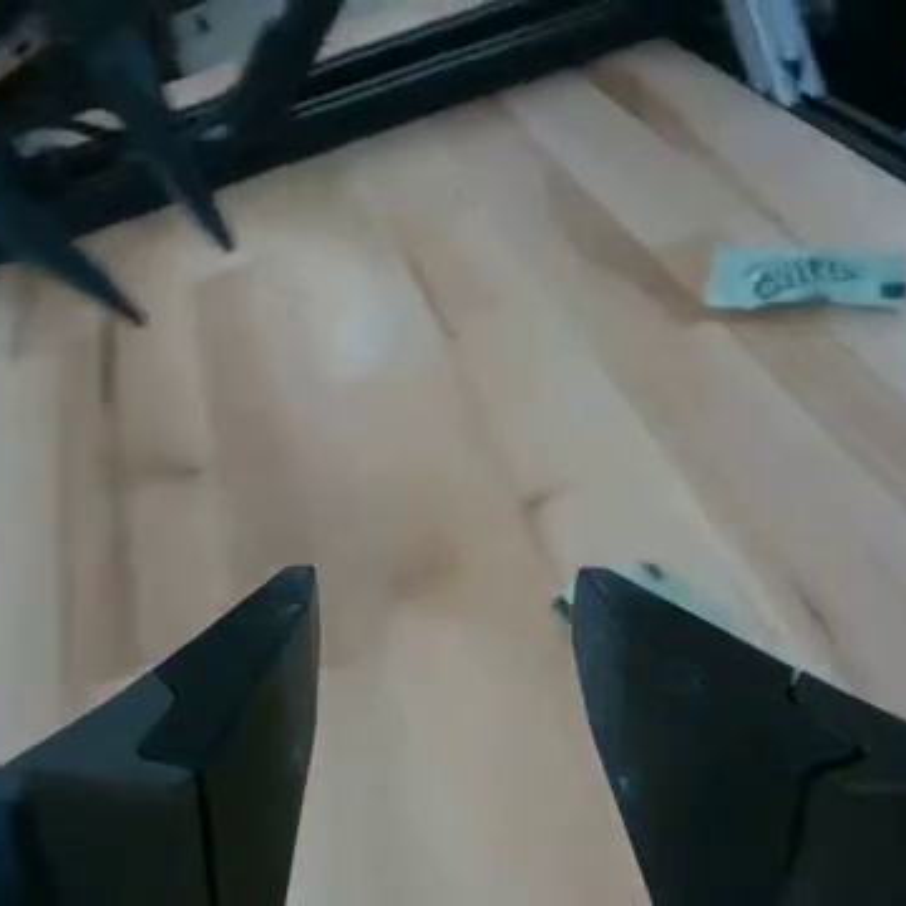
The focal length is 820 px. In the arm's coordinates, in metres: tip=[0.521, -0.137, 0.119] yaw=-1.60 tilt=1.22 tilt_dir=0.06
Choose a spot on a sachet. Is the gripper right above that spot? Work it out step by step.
Sachet: pixel (801, 280)
Where the gripper would land: (528, 890)
Offset right in the image: about 0.115 m
Offset up in the image: about 0.170 m
Image right, in the arm's axes = (cos(yaw), sin(yaw)) = (cos(-1.60), sin(-1.60)) = (-0.029, -1.000)
Image up, in the arm's axes = (-sin(yaw), cos(yaw)) = (1.000, -0.029)
Move = offset right * image right + offset up * image up = 0.115 * (-0.029, -1.000) + 0.170 * (1.000, -0.029) = (0.167, -0.120) m
Goal = tip + move = (0.521, -0.137) + (0.167, -0.120) = (0.688, -0.257) m
Length of the move = sqrt(0.167^2 + (-0.120)^2) = 0.206 m
Lined up (within 0.02 m)? 0.206 >= 0.02, so no
